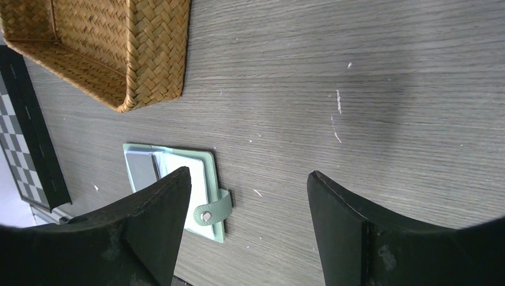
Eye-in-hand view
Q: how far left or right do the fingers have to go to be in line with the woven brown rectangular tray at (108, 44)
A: 17.1 cm left
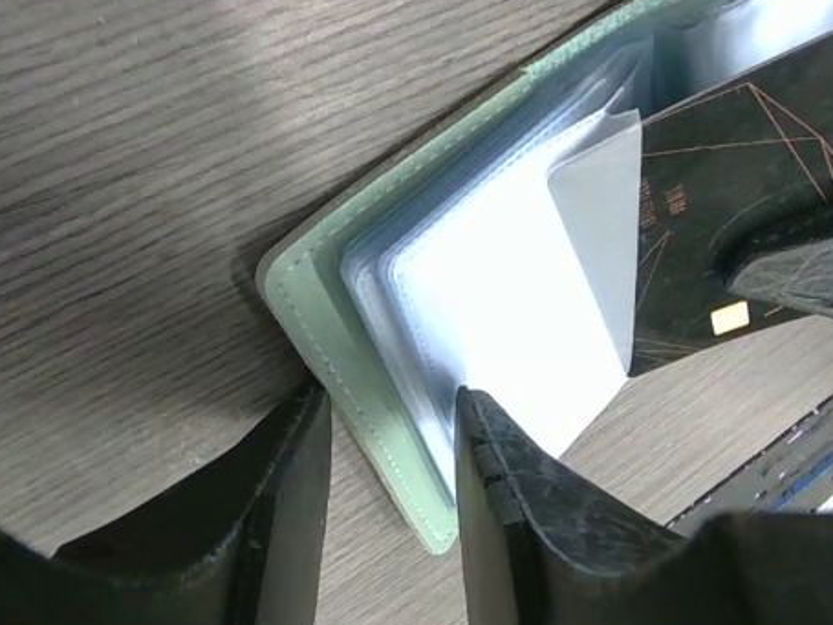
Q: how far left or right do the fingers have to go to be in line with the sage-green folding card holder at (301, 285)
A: 1.3 cm left
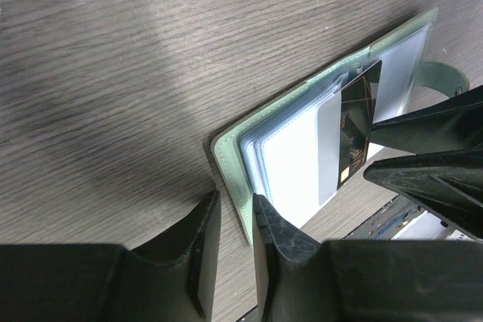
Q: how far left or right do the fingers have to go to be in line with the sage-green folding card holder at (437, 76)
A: 14.7 cm right
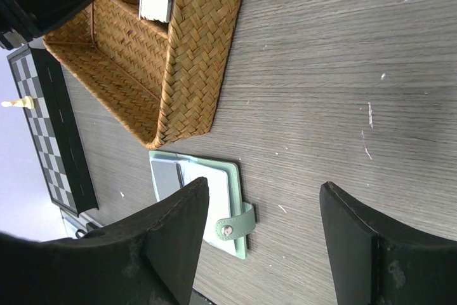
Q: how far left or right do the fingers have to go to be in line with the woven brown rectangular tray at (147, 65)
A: 13.8 cm left
